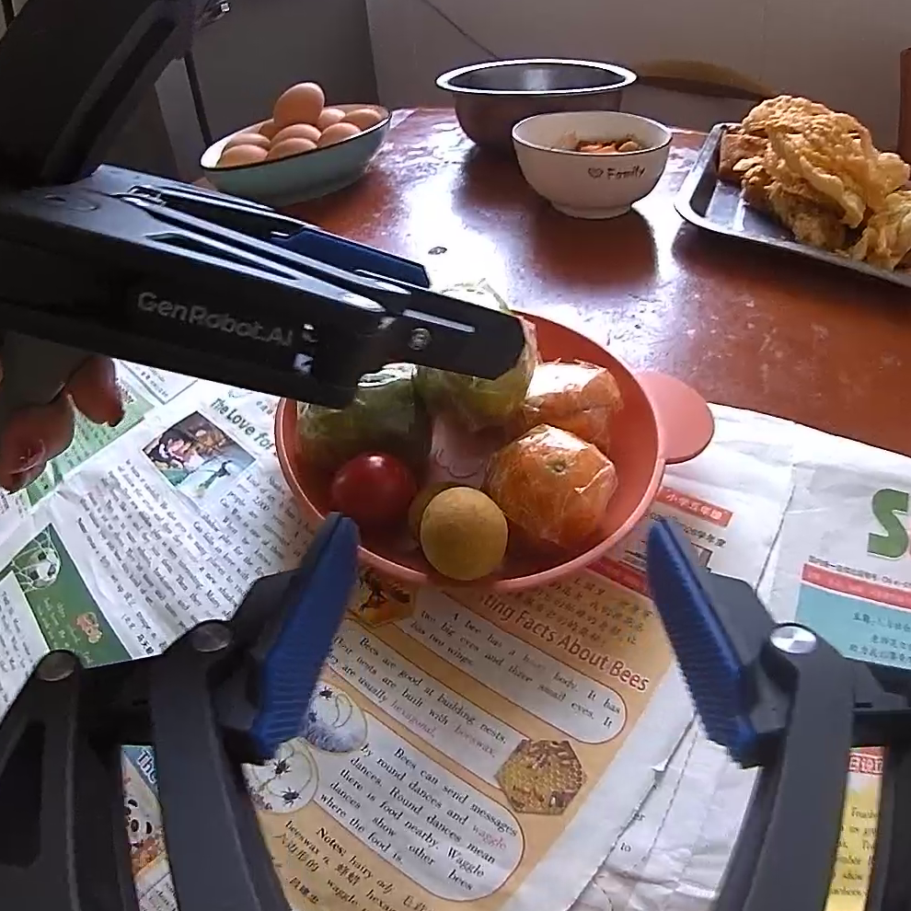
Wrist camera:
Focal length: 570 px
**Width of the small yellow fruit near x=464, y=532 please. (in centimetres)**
Roughly 2.6 cm.

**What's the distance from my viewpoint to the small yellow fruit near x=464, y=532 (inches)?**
Roughly 6.1 in.

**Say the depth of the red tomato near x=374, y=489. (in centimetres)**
Roughly 18.2 cm.

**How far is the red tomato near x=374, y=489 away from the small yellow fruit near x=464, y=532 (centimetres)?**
Roughly 4.2 cm.

